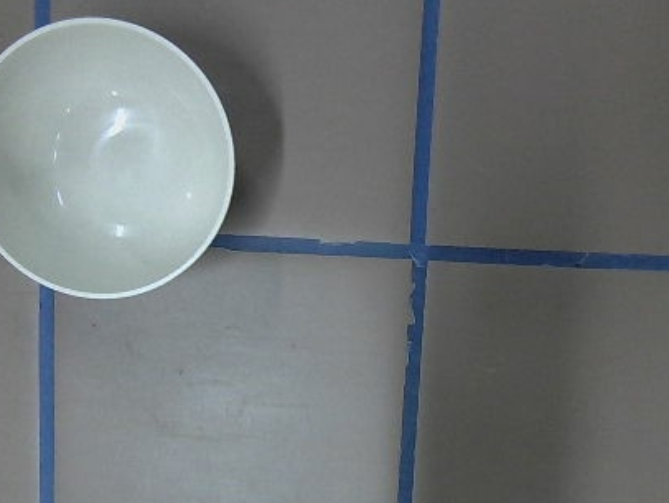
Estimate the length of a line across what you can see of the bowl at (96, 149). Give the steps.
Real size ~ 15.1 cm
Edges: (97, 18), (97, 297)
Size in the image = 297 - 18 = 279 px
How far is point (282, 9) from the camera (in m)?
0.469
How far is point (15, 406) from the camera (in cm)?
50.8
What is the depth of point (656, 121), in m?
0.469
